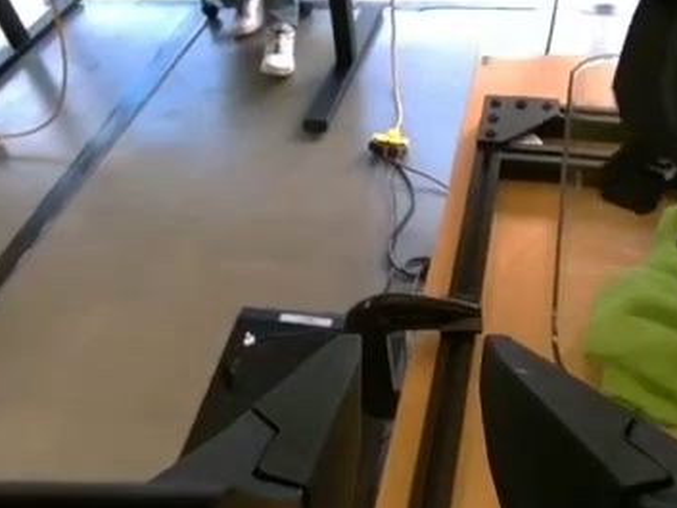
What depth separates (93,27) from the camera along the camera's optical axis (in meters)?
2.443

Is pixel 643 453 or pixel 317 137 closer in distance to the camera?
pixel 643 453

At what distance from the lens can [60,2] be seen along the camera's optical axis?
257.1cm

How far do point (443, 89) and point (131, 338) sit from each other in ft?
3.823

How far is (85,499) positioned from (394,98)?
1.943 meters

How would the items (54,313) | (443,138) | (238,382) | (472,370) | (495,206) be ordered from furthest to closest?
(443,138)
(54,313)
(238,382)
(495,206)
(472,370)

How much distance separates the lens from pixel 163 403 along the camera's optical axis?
1292 mm

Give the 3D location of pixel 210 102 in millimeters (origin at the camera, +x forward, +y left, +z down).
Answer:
(2008, 410, -487)

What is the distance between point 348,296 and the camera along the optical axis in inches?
55.74

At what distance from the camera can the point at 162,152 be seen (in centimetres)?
186.8

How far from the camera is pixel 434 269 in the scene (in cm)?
39.8

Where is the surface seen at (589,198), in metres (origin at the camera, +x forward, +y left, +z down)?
(0.431, -0.178, -0.039)

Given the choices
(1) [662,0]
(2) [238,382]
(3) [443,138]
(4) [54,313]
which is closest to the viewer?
(1) [662,0]

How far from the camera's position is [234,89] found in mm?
2040

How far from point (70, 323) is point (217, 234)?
0.404 m

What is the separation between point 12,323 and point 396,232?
93.9 cm

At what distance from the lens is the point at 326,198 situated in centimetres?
164.3

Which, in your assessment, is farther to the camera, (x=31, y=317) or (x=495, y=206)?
(x=31, y=317)

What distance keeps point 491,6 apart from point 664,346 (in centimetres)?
213.6

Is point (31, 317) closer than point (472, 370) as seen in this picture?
No

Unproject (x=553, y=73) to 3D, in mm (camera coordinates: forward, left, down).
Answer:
(524, -185, -155)

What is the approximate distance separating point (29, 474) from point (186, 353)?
0.373 meters

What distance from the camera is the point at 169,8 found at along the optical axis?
2468 mm
